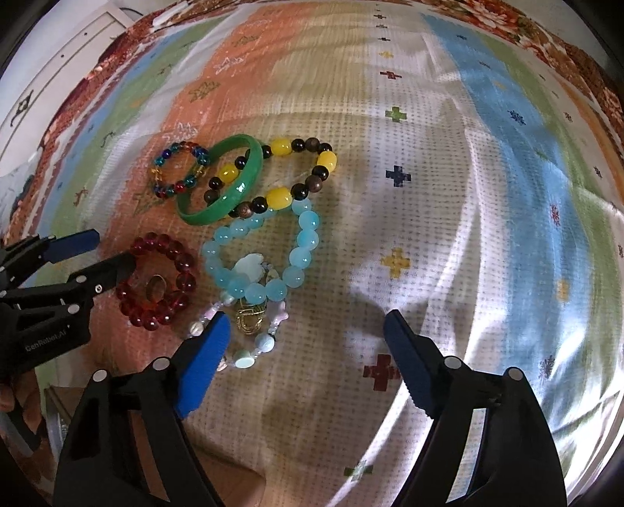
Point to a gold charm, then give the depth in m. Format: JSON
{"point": [251, 319], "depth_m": 0.123}

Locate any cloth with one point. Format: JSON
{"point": [468, 194]}

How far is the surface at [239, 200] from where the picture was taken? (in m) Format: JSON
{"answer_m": 0.131}

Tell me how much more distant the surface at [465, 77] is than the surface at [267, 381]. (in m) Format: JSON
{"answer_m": 0.049}

